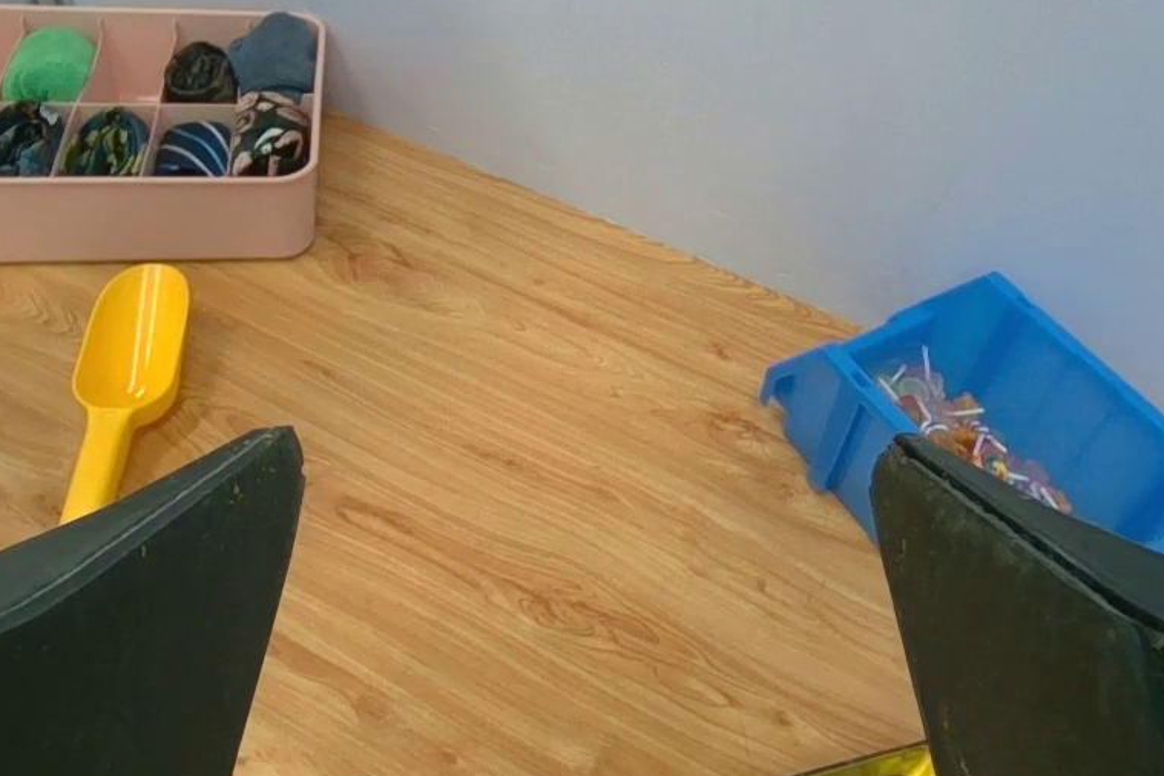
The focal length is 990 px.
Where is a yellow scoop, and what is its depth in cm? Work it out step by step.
Pixel: (138, 327)
Endpoints: (73, 387), (173, 402)
Size in the image = √((173 - 73)² + (402 - 387)²) = 101 px
Actual size ≈ 6.1 cm
Depth = focal length × actual size / size in the image = 990 × 6.1 / 101 = 59.8 cm
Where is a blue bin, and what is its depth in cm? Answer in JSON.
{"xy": [1154, 488], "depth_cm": 58.6}
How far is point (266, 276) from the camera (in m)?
0.741
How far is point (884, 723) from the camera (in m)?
0.551
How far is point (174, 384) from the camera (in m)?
0.614
